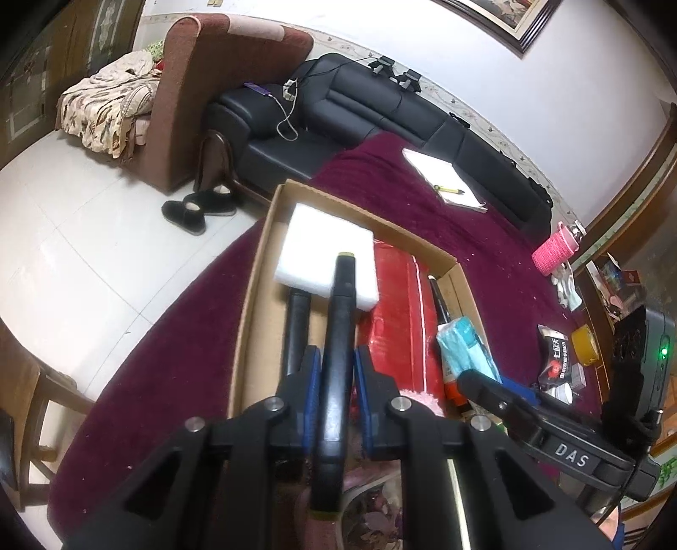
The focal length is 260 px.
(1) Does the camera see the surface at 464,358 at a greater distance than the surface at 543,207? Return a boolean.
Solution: False
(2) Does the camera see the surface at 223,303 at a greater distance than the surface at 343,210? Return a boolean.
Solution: False
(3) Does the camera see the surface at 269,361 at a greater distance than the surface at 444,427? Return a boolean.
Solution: True
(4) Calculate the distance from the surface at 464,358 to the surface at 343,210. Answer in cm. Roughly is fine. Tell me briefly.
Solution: Around 15 centimetres, point to point.
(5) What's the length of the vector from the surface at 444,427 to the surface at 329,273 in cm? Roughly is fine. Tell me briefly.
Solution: Somewhere around 12 centimetres.
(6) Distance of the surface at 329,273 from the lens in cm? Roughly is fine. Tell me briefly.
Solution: 16 centimetres or so.
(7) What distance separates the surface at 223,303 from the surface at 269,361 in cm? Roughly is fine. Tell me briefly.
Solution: The distance is about 5 centimetres.
